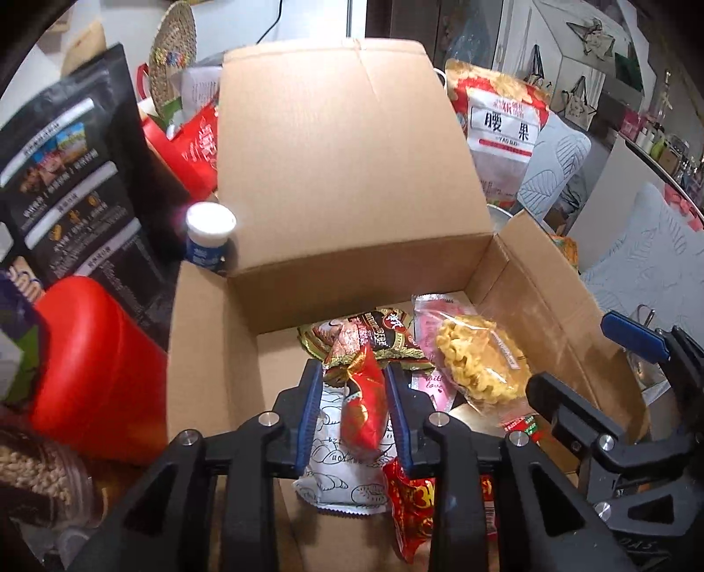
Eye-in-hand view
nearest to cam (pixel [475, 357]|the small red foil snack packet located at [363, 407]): The small red foil snack packet located at [363, 407].
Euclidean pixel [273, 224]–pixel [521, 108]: 35.3 cm.
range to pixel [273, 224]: 18.4 cm.
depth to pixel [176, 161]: 15.0 cm.
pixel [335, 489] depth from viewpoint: 14.6 cm.
